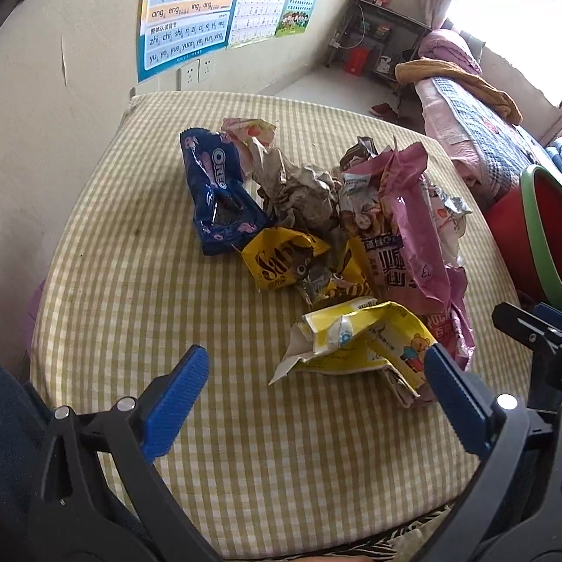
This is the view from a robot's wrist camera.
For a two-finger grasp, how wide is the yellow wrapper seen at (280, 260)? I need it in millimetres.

Roughly 47 millimetres.

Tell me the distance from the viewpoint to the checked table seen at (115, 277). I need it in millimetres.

Roughly 165 millimetres.

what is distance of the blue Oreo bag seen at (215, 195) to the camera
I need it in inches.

Roughly 8.4 inches.

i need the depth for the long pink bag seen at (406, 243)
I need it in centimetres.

Roughly 18.9 centimetres.

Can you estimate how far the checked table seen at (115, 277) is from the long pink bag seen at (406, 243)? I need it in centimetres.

Roughly 22.6 centimetres.

